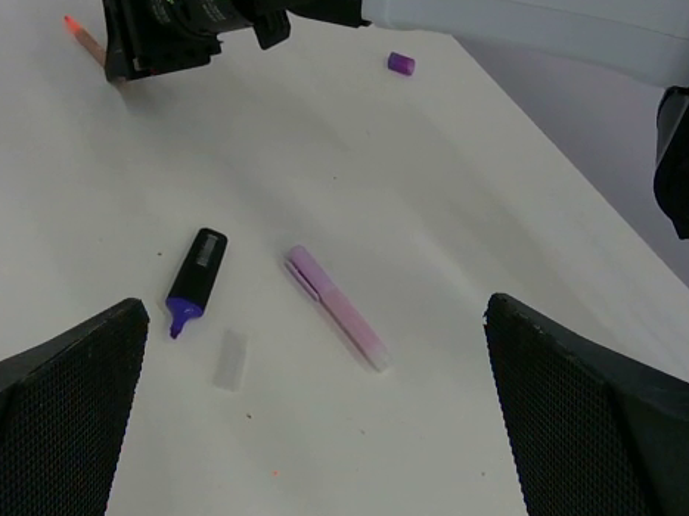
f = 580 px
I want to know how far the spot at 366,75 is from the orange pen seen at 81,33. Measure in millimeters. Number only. 317
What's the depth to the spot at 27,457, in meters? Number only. 0.089
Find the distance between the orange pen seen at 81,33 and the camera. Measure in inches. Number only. 20.6
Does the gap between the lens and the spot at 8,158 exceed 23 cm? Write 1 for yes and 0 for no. 1
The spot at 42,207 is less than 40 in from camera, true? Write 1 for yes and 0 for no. 1
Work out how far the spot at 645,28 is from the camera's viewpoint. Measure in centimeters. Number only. 27.2
